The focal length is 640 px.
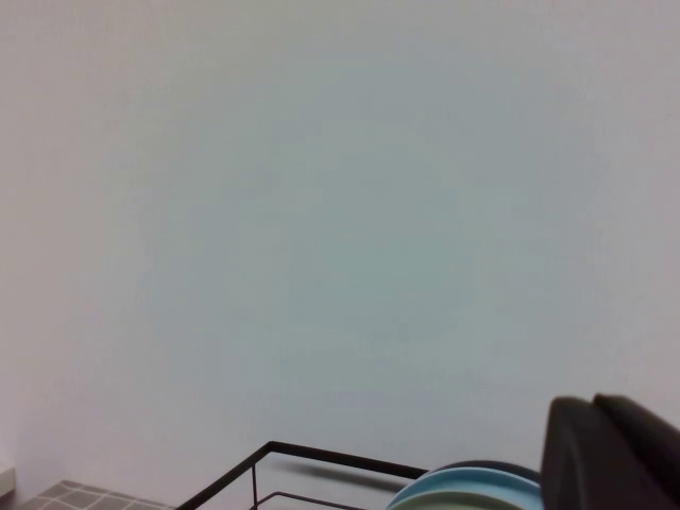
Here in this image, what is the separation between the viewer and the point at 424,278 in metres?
0.595

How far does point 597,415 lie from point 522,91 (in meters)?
0.474

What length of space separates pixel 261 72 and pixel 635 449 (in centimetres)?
58.7

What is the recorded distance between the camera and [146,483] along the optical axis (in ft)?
2.623

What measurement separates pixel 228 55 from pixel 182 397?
38.1 cm

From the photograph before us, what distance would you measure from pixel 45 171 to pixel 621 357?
65.1 centimetres

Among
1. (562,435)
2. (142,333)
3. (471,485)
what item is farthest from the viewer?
(142,333)

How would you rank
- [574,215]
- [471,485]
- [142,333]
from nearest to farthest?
[471,485]
[574,215]
[142,333]

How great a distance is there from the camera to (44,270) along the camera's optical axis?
2.606 ft

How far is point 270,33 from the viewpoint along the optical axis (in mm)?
618

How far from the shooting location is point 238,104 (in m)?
0.644

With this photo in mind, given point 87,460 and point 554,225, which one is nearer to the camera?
point 554,225

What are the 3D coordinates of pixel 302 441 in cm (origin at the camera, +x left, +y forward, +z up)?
(3.8, 68.7, -18.4)

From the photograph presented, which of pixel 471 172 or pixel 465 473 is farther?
pixel 471 172

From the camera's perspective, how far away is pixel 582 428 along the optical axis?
3.95 inches

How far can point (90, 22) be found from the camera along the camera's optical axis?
0.702 metres

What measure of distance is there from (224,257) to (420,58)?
0.283 m

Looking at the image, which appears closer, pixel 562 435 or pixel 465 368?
pixel 562 435

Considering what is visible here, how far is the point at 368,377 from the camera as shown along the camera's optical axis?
25.20 inches

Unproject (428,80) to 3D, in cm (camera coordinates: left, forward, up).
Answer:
(-7.9, 56.4, 16.4)

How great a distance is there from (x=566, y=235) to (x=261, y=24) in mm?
344

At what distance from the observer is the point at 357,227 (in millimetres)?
614

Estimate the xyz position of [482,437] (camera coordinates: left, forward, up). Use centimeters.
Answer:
(-13.5, 60.5, -15.7)
